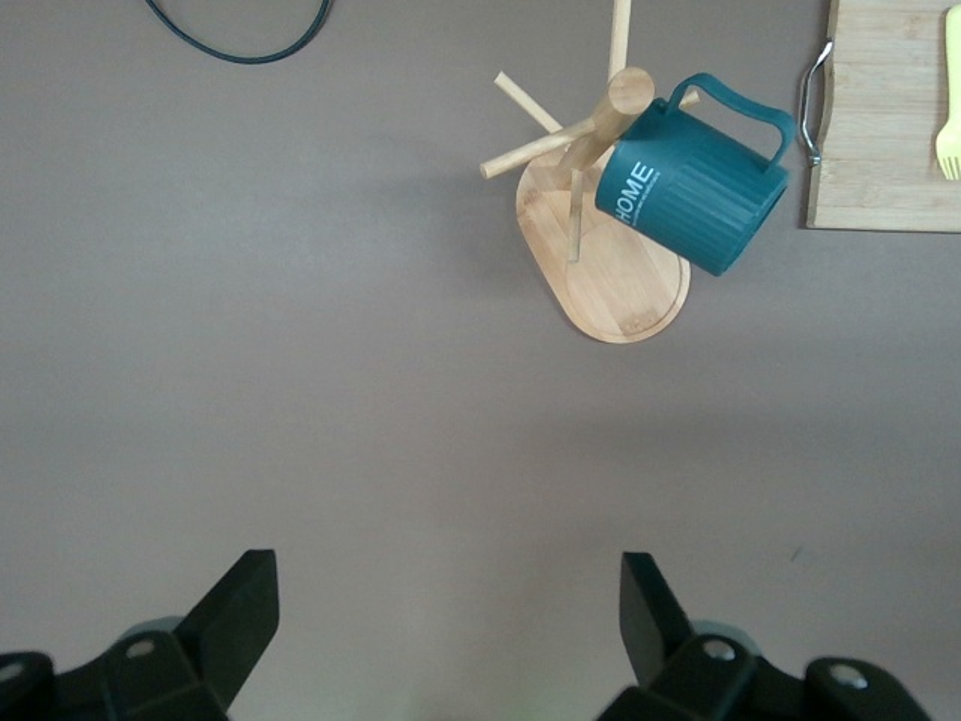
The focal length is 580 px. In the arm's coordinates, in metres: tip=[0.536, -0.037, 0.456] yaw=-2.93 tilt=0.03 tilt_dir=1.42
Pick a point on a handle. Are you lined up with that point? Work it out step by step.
Handle: at (778, 116)
Where the gripper would land: (480, 375)
Offset right in the picture ≈ 0.178 m
Offset up in the picture ≈ 0.180 m
Picture right, in the arm's axes = (cos(yaw), sin(yaw)) = (cos(-2.93), sin(-2.93)) = (-0.978, -0.210)
Picture up, in the arm's axes = (-sin(yaw), cos(yaw)) = (0.210, -0.978)
Move = offset right × picture right + offset up × picture up = 0.178 × (-0.978, -0.210) + 0.180 × (0.210, -0.978) = (-0.136, -0.213) m
Goal = tip + move = (0.536, -0.037) + (-0.136, -0.213) = (0.400, -0.250) m
Distance to move = √((-0.136)² + (-0.213)²) = 0.253 m
Lined up (within 0.02 m)? 0.253 ≥ 0.02, so no
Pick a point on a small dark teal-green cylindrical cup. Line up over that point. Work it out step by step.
Small dark teal-green cylindrical cup: at (679, 181)
Where the gripper would land: (480, 375)
Offset right in the picture ≈ 0.128 m
Offset up in the picture ≈ 0.149 m
Picture right, in the arm's axes = (cos(yaw), sin(yaw)) = (cos(-2.93), sin(-2.93)) = (-0.978, -0.210)
Picture up, in the arm's axes = (-sin(yaw), cos(yaw)) = (0.210, -0.978)
Move = offset right × picture right + offset up × picture up = 0.128 × (-0.978, -0.210) + 0.149 × (0.210, -0.978) = (-0.094, -0.173) m
Goal = tip + move = (0.536, -0.037) + (-0.094, -0.173) = (0.442, -0.210) m
Distance to move = √((-0.094)² + (-0.173)²) = 0.197 m
Already lined up (within 0.02 m)? 0.197 ≥ 0.02, so no
